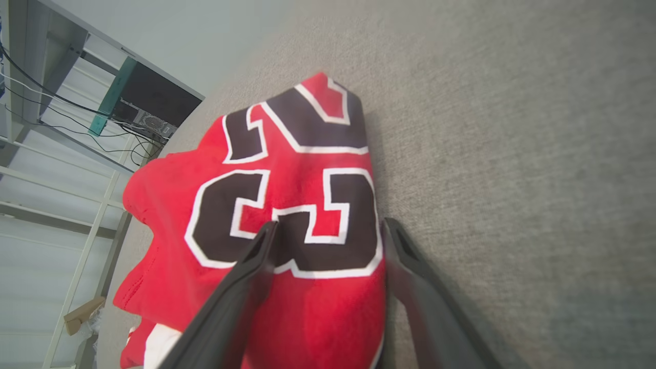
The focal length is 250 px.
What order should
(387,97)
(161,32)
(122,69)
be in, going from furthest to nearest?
(122,69), (161,32), (387,97)

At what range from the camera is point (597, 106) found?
7.2 centimetres

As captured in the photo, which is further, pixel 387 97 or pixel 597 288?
pixel 387 97

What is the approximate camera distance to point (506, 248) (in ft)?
0.260

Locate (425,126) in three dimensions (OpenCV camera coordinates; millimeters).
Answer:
(44, -35, 112)

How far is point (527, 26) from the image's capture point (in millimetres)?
93

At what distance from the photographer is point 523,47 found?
0.092 meters

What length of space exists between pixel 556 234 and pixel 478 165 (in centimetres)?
3.3

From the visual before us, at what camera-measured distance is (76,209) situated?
1.677m

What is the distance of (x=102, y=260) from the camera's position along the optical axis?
170.8 cm

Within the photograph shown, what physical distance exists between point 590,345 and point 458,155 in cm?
6.9

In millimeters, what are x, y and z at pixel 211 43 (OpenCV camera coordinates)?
(-296, -416, 636)

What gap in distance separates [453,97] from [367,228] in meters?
0.068

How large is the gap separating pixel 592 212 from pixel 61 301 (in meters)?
2.348

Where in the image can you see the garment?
[307, 194]

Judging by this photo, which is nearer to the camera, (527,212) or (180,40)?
(527,212)

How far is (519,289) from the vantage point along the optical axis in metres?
0.075

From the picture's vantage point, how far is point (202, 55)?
66.8cm
